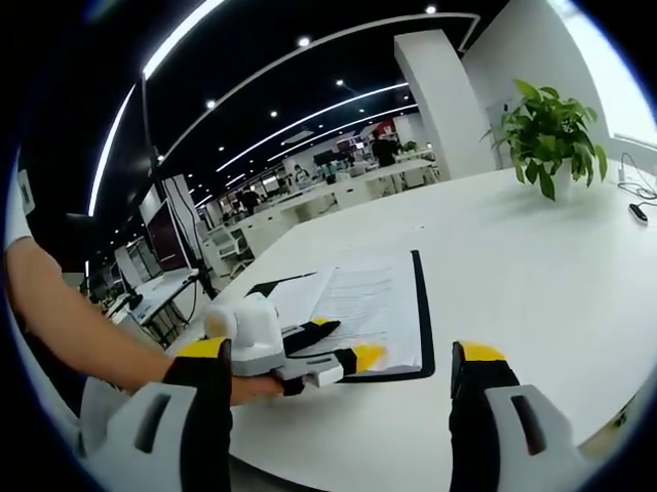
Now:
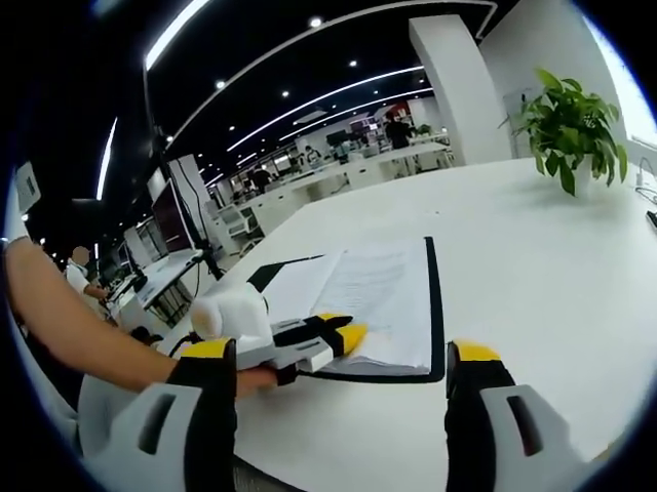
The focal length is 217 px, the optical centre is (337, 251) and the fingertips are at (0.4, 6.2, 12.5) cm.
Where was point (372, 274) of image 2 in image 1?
[363, 287]
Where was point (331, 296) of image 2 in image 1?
[325, 309]
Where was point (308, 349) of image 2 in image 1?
[318, 364]
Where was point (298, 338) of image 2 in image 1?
[298, 345]
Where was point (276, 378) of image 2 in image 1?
[282, 388]
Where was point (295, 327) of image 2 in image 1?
[294, 333]
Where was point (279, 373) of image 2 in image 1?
[285, 384]
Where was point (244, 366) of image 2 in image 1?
[253, 373]
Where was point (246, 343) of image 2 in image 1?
[258, 351]
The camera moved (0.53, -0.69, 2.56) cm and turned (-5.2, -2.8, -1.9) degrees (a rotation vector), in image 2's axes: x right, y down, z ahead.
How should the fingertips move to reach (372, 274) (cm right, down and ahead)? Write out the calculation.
In image 1: (363, 287)
Lens distortion: small
With the camera's turn undone = (363, 287) rotated by (5.2, 2.8, 1.9) degrees = (373, 268)
Disparity in y = 268 − 274 = -6 px, too small to triangulate
Estimated depth ≈ 37.6 cm
Right of the camera = (x − centre x) × depth ÷ focal length = (372 − 337) × 37.6 ÷ 217 = 6.1 cm
Down from the camera = (y − centre y) × depth ÷ focal length = (274 − 251) × 37.6 ÷ 217 = 4.0 cm
From the fingertips = (right, down, depth) − fingertips = (6.1, 4.0, 37.6) − (0.4, 6.2, 12.5) = (5.7, -2.2, 25.1) cm
Would the fingertips close on that exact spot? no
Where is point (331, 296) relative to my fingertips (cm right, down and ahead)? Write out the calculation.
In image 1: (325, 309)
Lens distortion: small
With the camera's turn undone = (325, 309) rotated by (5.2, 2.8, 1.9) degrees = (334, 288)
Disparity in y = 288 − 296 = -8 px, too small to triangulate
Estimated depth ≈ 36.1 cm
Right of the camera = (x − centre x) × depth ÷ focal length = (331 − 337) × 36.1 ÷ 217 = -1.0 cm
Down from the camera = (y − centre y) × depth ÷ focal length = (296 − 251) × 36.1 ÷ 217 = 7.5 cm
From the fingertips = (right, down, depth) − fingertips = (-1.0, 7.5, 36.1) − (0.4, 6.2, 12.5) = (-1.4, 1.3, 23.6) cm
Would the fingertips close on that exact spot? no
